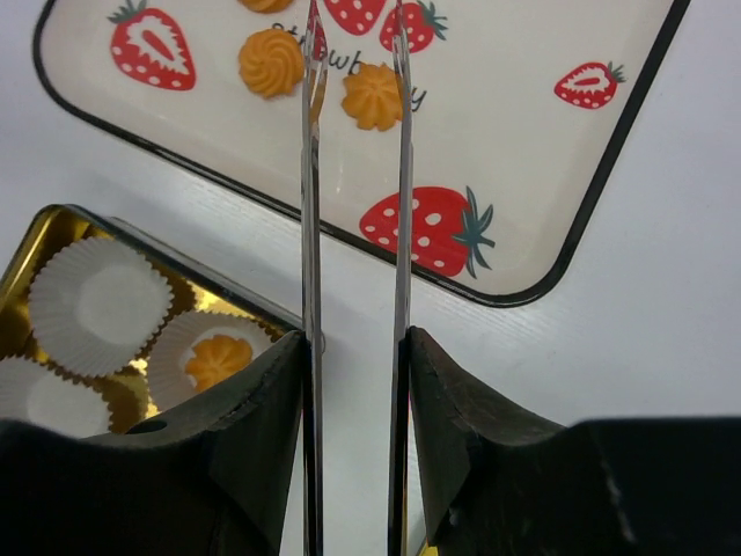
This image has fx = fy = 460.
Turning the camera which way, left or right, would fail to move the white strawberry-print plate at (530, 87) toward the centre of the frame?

Left

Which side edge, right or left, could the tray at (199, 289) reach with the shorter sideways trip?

Left

